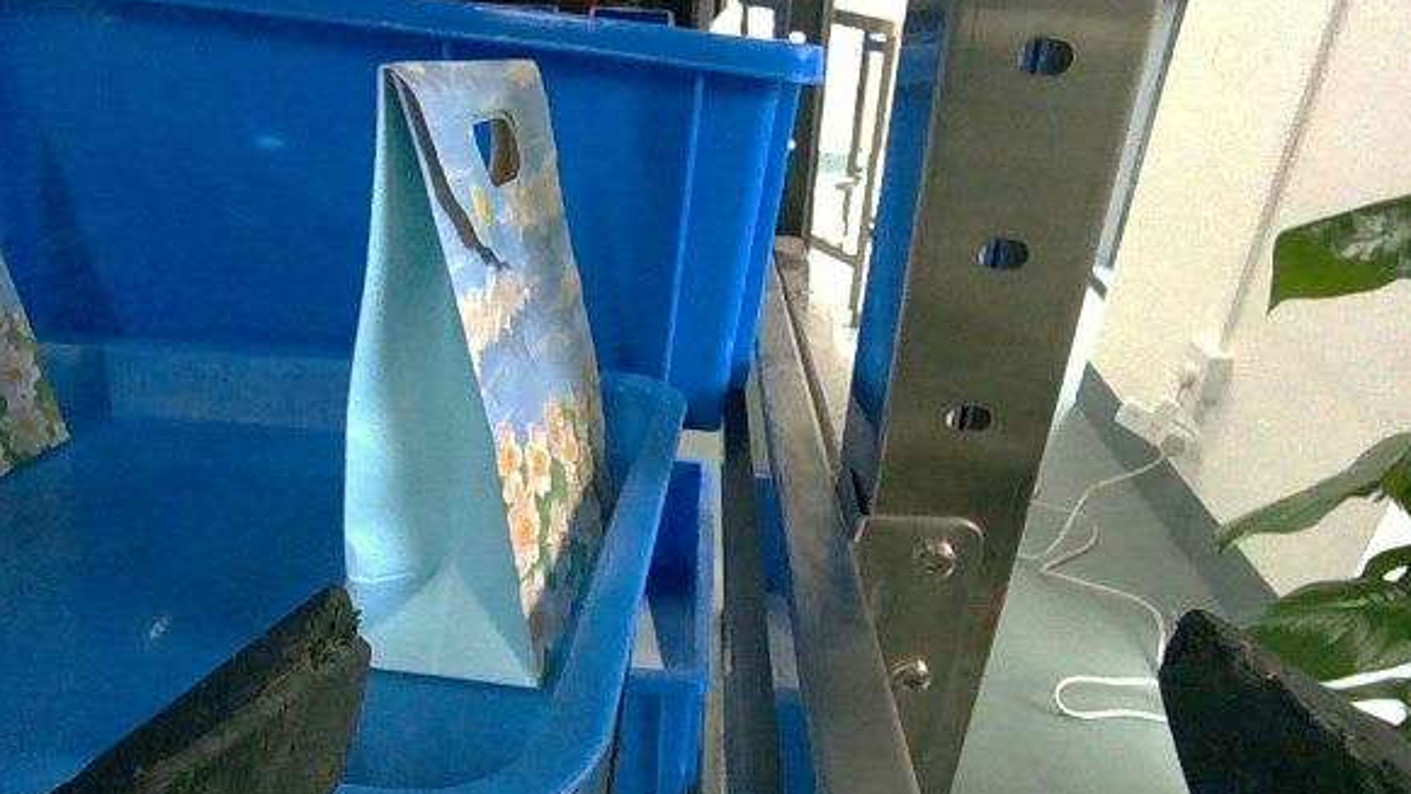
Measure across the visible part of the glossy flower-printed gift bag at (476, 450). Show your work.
Physical size ≈ 16.1 cm
Endpoints: (476, 64), (476, 678)
Size in the image = 678 − 64 = 614 px
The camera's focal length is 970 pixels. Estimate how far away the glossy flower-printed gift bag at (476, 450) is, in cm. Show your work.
Distance = focal length × physical size ÷ size in the image = 970 × 16.1 ÷ 614 = 25.4 cm
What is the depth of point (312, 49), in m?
0.368
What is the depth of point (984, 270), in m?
0.251
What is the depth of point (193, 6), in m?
0.362
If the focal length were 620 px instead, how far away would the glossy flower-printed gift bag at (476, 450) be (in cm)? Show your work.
Distance = focal length × physical size ÷ size in the image = 620 × 16.1 ÷ 614 = 16.3 cm
